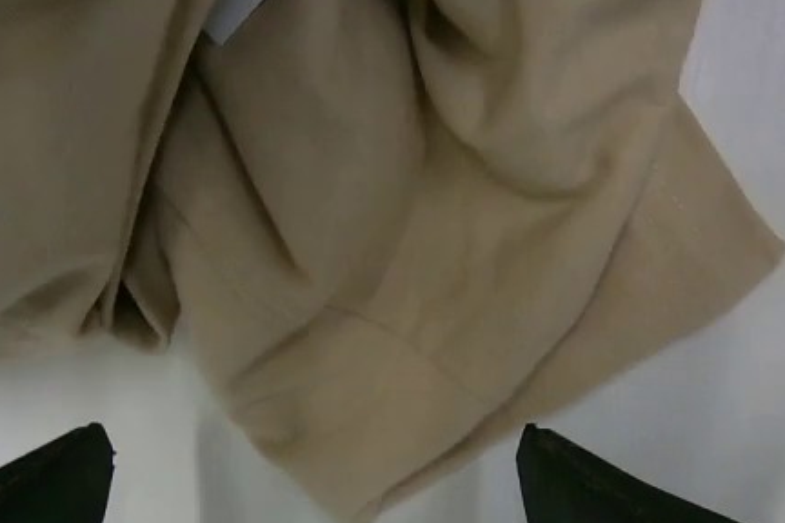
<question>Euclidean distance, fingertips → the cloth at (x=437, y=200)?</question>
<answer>0.061 metres.</answer>
